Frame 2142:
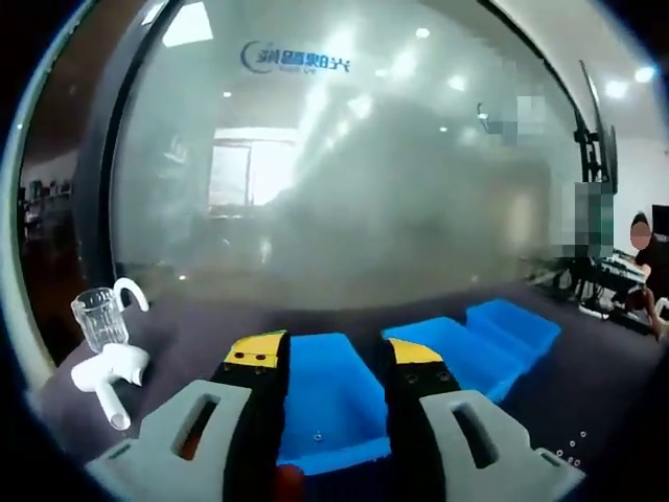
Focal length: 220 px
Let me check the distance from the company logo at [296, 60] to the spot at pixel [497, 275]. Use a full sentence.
The distance from the company logo at [296, 60] to the spot at pixel [497, 275] is 856 millimeters.
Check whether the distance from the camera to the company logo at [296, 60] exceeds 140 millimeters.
Yep.
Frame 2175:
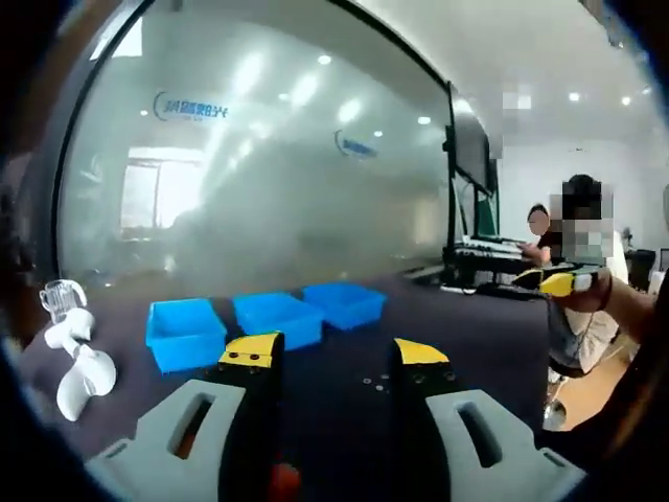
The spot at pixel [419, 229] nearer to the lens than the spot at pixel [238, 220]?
Nope.
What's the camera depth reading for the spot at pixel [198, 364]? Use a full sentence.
The estimated depth of the spot at pixel [198, 364] from the camera is 222 millimeters.
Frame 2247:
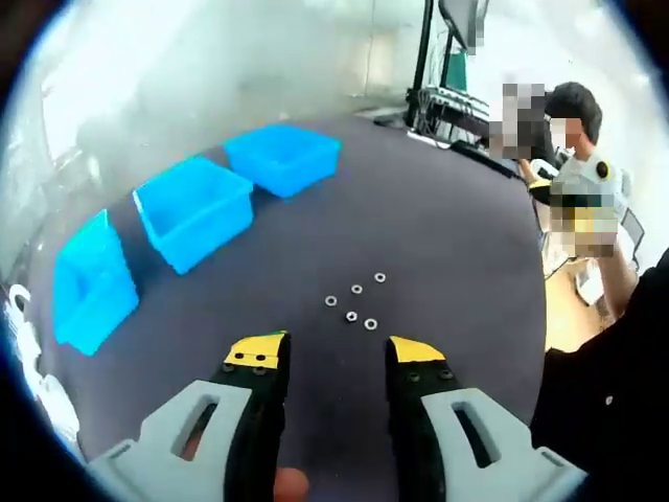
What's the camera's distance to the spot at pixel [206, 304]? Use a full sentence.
From where the picture was taken, the spot at pixel [206, 304] is about 165 millimeters away.
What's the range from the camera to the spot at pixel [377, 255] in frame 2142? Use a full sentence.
The distance from the camera to the spot at pixel [377, 255] in frame 2142 is 471 millimeters.
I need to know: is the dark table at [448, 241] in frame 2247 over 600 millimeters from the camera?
Nope.
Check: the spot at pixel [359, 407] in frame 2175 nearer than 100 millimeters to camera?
Nope.
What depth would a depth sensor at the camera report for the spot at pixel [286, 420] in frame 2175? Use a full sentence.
The spot at pixel [286, 420] in frame 2175 appears at a camera distance of 165 millimeters.
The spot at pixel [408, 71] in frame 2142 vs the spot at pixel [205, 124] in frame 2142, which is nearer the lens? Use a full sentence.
The nearer to the camera, of the spot at pixel [408, 71] in frame 2142 and the spot at pixel [205, 124] in frame 2142, is the spot at pixel [205, 124] in frame 2142.
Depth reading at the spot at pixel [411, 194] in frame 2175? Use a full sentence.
The z-distance from the camera to the spot at pixel [411, 194] in frame 2175 is 1130 millimeters.
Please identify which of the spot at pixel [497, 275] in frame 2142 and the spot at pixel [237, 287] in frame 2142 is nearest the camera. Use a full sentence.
Of the spot at pixel [497, 275] in frame 2142 and the spot at pixel [237, 287] in frame 2142, the camera is closer to the spot at pixel [237, 287] in frame 2142.
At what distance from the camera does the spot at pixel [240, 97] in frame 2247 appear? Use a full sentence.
The distance from the camera to the spot at pixel [240, 97] in frame 2247 is 435 millimeters.
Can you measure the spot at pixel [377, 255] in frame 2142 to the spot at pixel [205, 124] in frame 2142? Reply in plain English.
Straight-line distance, the spot at pixel [377, 255] in frame 2142 to the spot at pixel [205, 124] in frame 2142: 447 millimeters.
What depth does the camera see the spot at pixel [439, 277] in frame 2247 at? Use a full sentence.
The depth of the spot at pixel [439, 277] in frame 2247 is 207 millimeters.
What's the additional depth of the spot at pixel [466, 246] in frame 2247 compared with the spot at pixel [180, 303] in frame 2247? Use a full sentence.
Taking the spot at pixel [180, 303] in frame 2247 as the reference, the spot at pixel [466, 246] in frame 2247 is farther away by 83 millimeters.
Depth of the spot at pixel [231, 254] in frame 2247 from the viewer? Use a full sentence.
The depth at the spot at pixel [231, 254] in frame 2247 is 208 millimeters.
